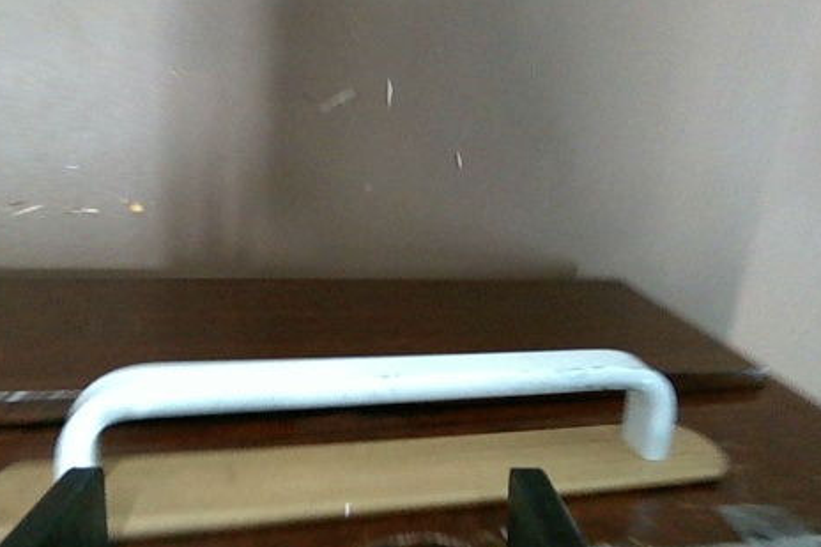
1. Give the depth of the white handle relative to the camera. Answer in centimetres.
Approx. 16.4 cm
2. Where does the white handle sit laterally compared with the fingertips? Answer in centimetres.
3.0 cm left
